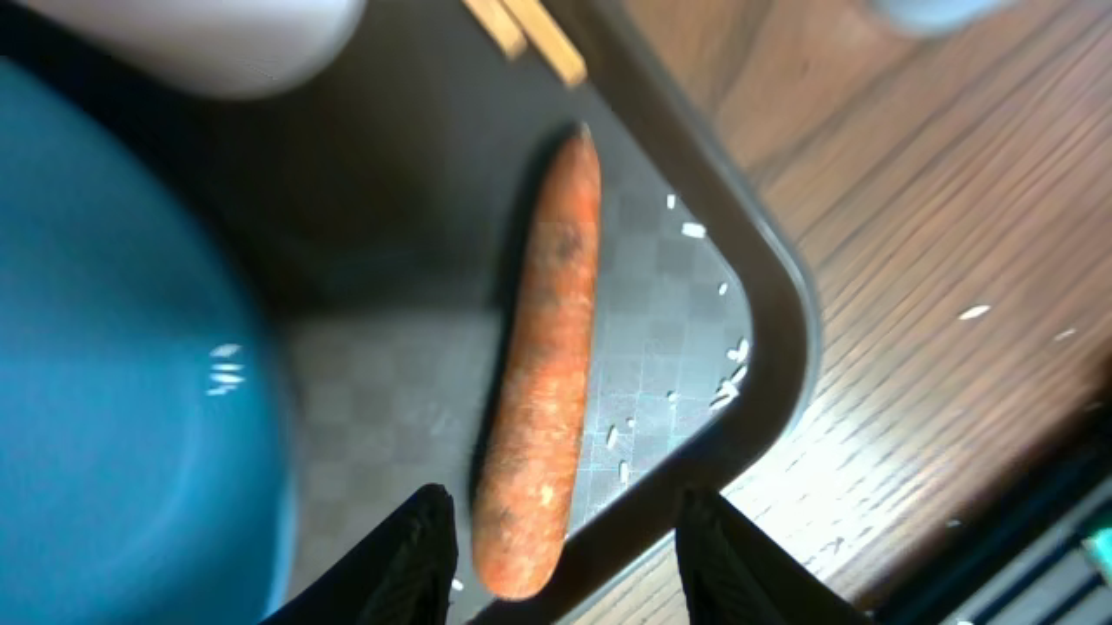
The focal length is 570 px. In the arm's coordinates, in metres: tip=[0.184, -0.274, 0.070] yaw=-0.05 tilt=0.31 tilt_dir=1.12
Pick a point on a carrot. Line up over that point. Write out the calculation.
Carrot: at (527, 480)
Going straight down, the gripper lands at: (530, 406)
Error right in the image ≈ -0.001 m
Error up in the image ≈ -0.020 m
Image right, in the arm's axes = (cos(yaw), sin(yaw)) = (cos(-0.05), sin(-0.05)) = (0.999, -0.050)
Image up, in the arm's axes = (-sin(yaw), cos(yaw)) = (0.050, 0.999)
Move = error right × image right + error up × image up = -0.001 × (0.999, -0.050) + (-0.020) × (0.050, 0.999) = (-0.002, -0.020) m
Target = tip + move = (0.184, -0.274) + (-0.002, -0.020) = (0.182, -0.294) m
Distance to move = √((-0.002)² + (-0.020)²) = 0.02010 m
Lined up before moving (within 0.02 m)? 0.02010 ≥ 0.02, so no
